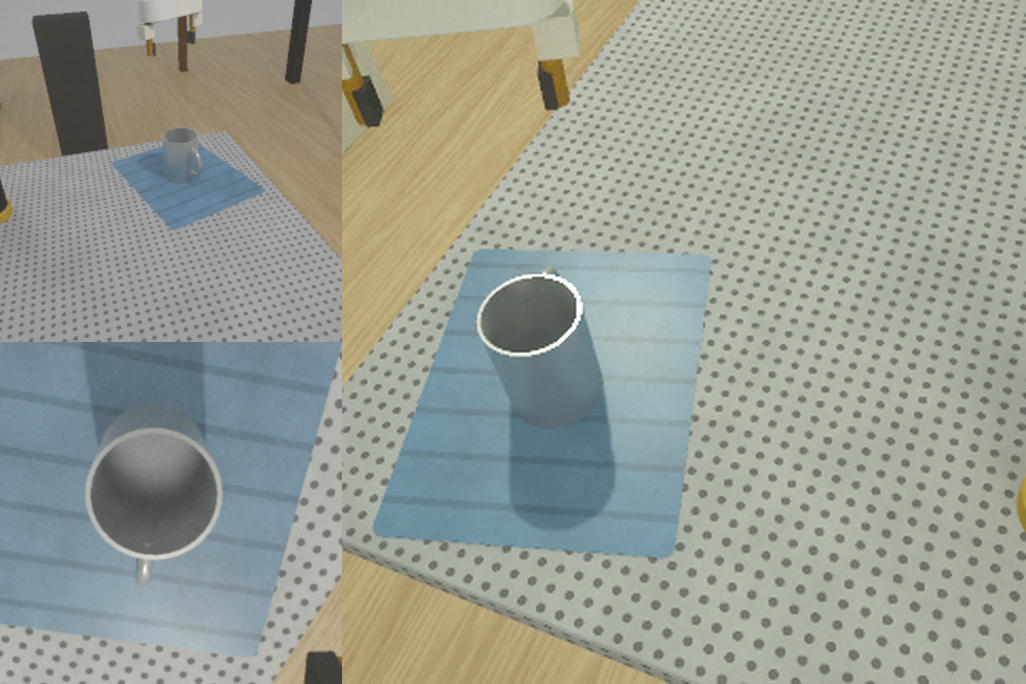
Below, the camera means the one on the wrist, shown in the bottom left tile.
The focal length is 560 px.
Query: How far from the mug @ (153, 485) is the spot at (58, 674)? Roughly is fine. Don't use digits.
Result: twenty centimetres
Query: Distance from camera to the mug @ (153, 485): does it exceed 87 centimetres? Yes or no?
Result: no
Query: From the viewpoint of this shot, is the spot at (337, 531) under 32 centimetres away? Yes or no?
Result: no
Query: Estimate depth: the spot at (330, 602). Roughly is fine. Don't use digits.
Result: one hundred thirty-six centimetres
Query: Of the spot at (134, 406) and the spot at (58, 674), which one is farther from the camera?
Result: the spot at (58, 674)
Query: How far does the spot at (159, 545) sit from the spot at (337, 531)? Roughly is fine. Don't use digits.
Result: eighteen centimetres
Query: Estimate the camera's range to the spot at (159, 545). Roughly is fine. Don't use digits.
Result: thirty-seven centimetres
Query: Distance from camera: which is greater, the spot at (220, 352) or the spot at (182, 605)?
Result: the spot at (182, 605)
